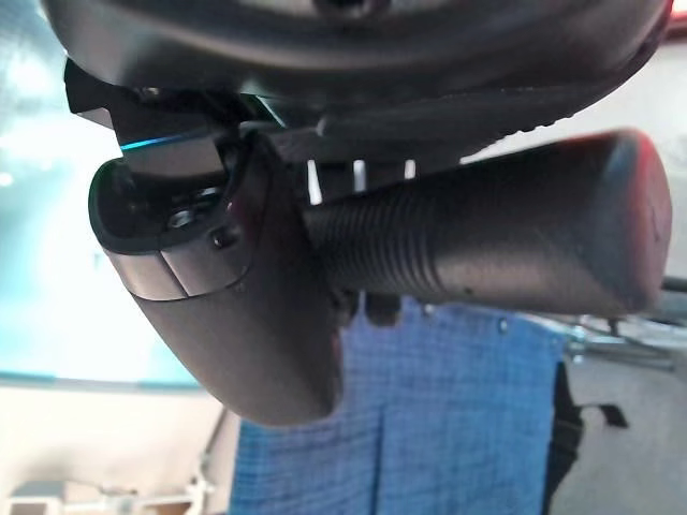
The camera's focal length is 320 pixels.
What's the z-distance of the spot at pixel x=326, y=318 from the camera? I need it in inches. Approximately 3.0 in.
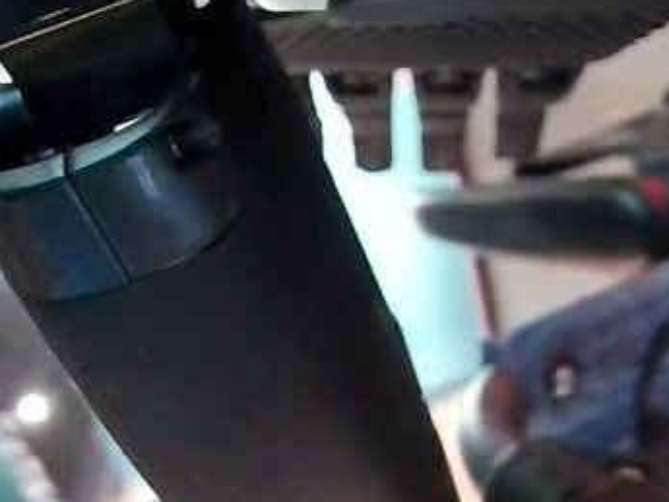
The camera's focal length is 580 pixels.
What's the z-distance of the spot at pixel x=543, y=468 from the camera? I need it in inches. Approximately 5.6 in.
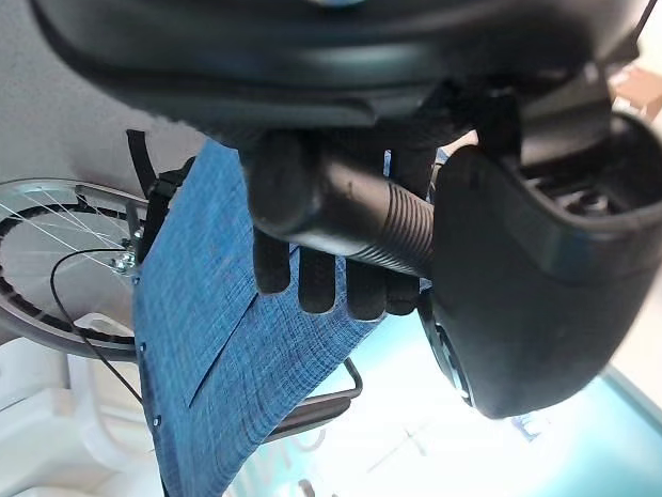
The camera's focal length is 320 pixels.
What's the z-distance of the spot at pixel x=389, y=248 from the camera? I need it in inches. Approximately 3.0 in.
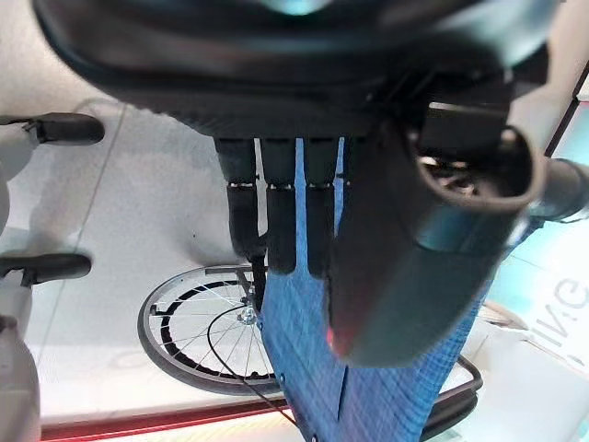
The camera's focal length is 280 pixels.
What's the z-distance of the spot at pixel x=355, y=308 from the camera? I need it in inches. Approximately 2.8 in.
